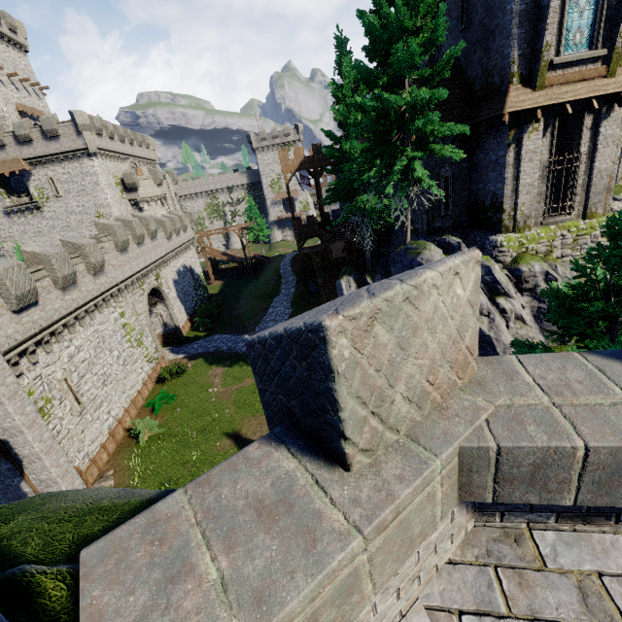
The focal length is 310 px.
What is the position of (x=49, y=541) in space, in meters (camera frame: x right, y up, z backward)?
(-2.14, -1.89, -2.54)

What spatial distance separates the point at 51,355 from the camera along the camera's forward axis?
15.6 m

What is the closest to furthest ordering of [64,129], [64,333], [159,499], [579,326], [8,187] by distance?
[159,499]
[579,326]
[64,333]
[64,129]
[8,187]

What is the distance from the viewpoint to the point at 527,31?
1338 centimetres

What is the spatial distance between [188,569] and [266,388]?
3.93ft

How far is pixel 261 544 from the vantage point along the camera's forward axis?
4.99 ft

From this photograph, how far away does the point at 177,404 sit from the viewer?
21672 mm

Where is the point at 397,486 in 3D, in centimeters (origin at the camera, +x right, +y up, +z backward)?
(47, -95, -168)

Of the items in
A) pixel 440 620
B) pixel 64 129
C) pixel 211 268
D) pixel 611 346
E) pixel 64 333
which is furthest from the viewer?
pixel 211 268

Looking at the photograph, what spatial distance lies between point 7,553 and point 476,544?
11.8ft

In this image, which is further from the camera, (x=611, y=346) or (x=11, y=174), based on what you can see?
(x=11, y=174)

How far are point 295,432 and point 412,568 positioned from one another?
106 cm

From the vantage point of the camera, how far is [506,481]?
1.92 m

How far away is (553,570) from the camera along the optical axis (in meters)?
2.09

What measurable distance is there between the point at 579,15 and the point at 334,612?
70.9ft

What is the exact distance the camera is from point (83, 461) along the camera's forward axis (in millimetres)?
16188

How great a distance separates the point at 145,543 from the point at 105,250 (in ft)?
78.2

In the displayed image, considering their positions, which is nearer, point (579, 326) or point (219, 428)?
point (579, 326)

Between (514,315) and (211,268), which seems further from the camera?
(211,268)

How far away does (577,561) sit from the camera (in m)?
2.09

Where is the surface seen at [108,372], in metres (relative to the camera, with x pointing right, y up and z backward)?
(-12.74, -3.88, -19.55)

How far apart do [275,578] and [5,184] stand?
174 feet

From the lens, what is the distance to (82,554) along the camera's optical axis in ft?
5.36
